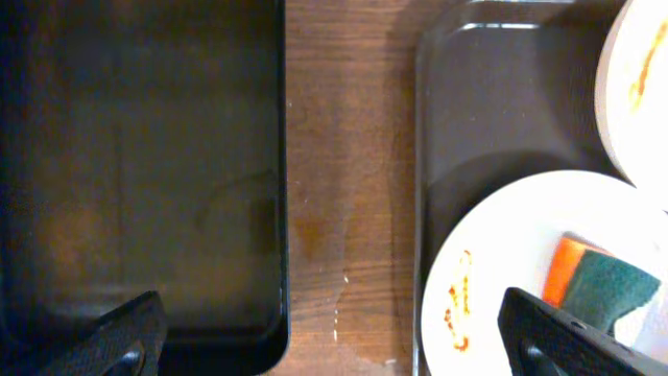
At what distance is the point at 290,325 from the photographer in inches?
8.14

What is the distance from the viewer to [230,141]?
0.717 ft

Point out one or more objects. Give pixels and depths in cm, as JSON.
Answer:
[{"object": "sponge", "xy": [595, 295], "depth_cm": 22.0}]

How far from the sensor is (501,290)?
0.24 meters

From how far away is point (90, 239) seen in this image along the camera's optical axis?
0.21 meters

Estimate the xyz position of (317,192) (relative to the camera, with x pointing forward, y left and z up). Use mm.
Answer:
(226, 12, -2)

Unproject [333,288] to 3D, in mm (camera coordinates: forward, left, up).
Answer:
(230, 1, -68)

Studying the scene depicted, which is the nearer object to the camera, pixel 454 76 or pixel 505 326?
pixel 505 326

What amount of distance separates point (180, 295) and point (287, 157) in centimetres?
11.5

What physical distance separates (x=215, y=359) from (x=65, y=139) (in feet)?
0.55

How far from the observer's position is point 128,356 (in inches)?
3.16

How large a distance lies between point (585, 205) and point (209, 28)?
0.28 m

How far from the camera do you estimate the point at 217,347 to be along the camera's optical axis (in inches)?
8.70

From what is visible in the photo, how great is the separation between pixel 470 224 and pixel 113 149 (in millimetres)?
234

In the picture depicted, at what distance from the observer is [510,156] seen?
233 millimetres

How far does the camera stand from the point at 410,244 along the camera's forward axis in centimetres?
23.2

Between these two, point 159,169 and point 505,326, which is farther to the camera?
point 159,169
